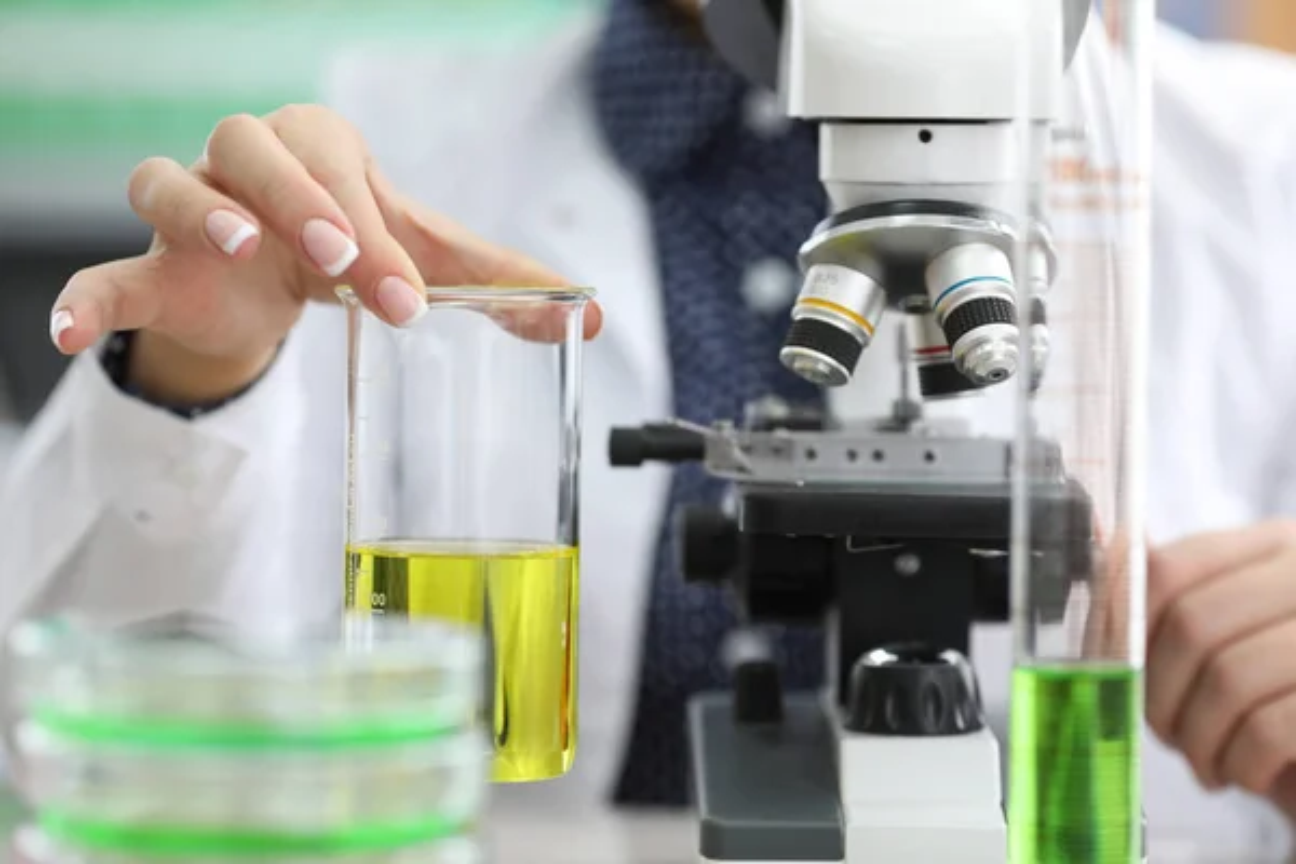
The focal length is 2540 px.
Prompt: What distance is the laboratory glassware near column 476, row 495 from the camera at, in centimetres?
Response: 70.9 centimetres.

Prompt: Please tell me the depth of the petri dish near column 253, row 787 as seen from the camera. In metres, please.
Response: 0.505 metres.

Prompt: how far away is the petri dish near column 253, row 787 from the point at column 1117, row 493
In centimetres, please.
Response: 25.1 centimetres.

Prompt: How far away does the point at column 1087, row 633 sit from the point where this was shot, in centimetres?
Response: 63.3 centimetres.

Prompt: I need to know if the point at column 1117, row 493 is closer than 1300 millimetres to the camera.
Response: Yes.

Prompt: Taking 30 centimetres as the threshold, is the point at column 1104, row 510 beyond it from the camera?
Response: Yes.

